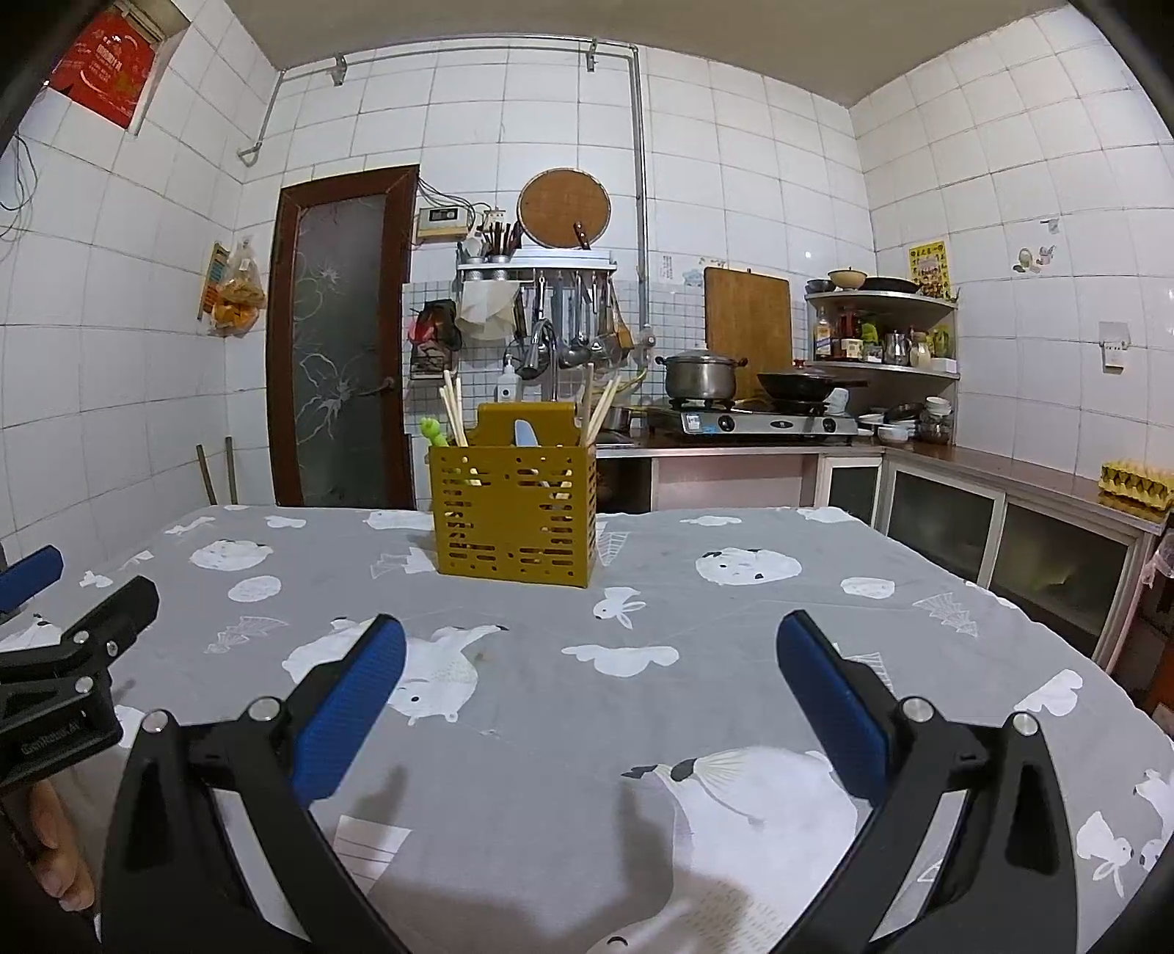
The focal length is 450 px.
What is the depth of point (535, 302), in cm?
156.9
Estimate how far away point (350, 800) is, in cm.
15.2
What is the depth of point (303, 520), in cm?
55.6
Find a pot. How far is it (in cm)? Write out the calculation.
Location: (695, 376)
Endpoints: (701, 349), (701, 401)
Size in the image = 401 - 349 = 52 px
Physical size ≈ 16.8 cm
Distance = focal length × physical size / size in the image = 450 × 16.8 / 52 = 145.4 cm
